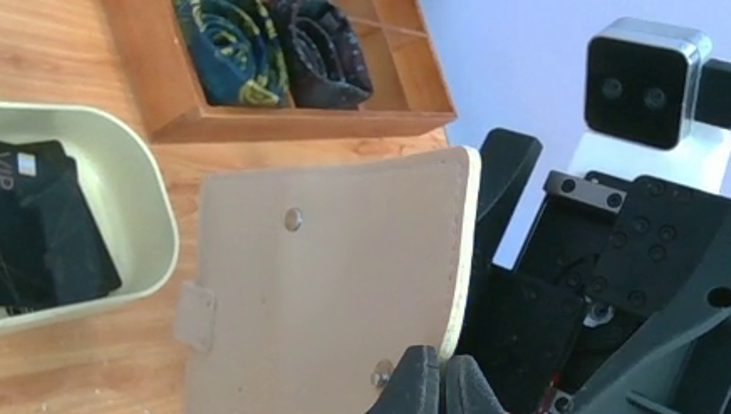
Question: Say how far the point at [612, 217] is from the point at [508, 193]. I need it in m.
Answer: 0.042

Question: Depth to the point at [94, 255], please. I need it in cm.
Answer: 40.3

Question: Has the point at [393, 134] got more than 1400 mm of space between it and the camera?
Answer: no

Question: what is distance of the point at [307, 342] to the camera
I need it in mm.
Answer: 175

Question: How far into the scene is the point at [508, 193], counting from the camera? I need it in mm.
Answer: 268

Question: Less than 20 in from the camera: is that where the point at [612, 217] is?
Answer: yes

